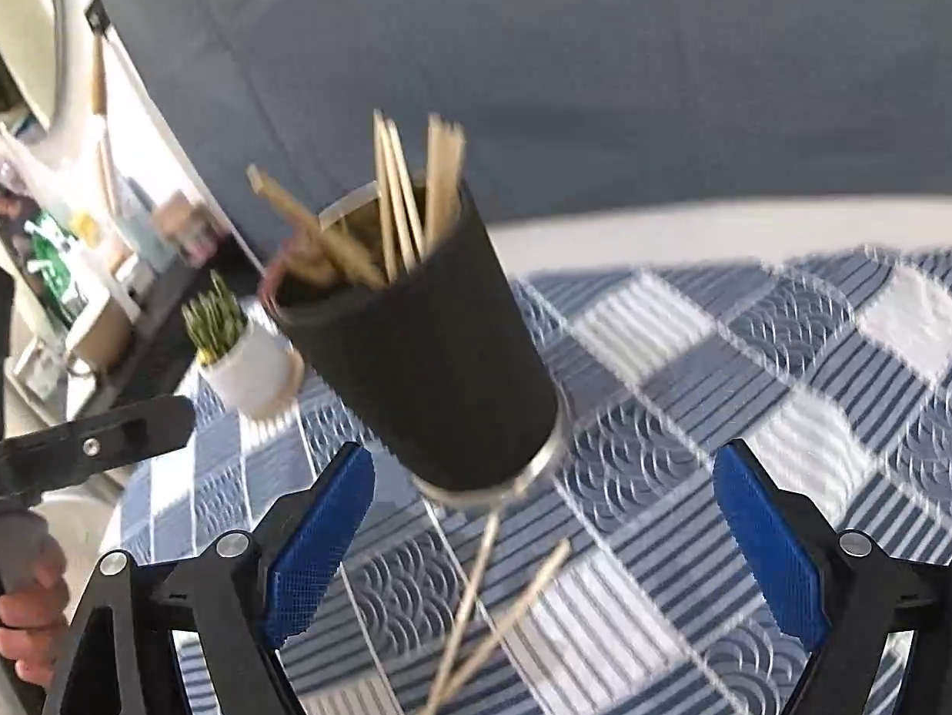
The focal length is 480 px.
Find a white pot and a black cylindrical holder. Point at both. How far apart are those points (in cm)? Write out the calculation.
White pot: pixel (250, 378), depth ~ 34.6 cm
Black cylindrical holder: pixel (433, 357), depth ~ 19.1 cm
Offset across the image ~ 20.3 cm
Depth offset = 34.6 - 19.1 = 15.5 cm
Distance = sqrt(offset across the image**2 + depth offset**2) = sqrt(20.3**2 + 15.5**2) = 25.5 cm
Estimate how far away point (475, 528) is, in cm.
25.9
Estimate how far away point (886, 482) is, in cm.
19.7
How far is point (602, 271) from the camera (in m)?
0.381
